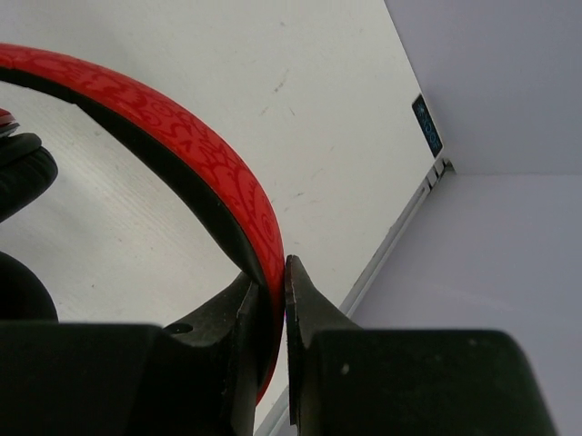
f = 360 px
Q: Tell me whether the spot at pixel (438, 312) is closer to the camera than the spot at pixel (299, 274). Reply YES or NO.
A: NO.
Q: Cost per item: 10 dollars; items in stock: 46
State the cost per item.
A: The cost per item is 10 dollars.
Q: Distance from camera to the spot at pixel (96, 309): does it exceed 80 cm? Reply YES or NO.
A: NO.
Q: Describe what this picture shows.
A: A black gripper holds a curved, glossy red band with a dark inner side above a pale, lightly marked surface, with plain grey areas to the right.
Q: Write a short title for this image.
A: Curved red band in a gripper
